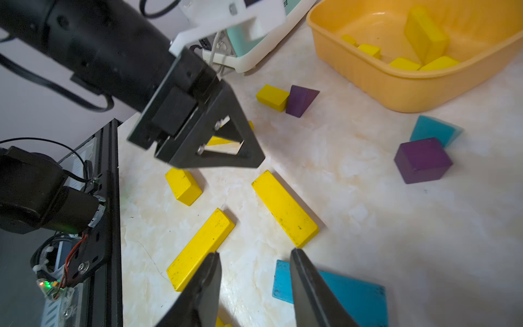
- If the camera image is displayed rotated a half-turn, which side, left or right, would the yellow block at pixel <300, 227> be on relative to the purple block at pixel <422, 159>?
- right
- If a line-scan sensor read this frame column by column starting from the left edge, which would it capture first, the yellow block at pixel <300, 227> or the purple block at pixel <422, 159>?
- the yellow block
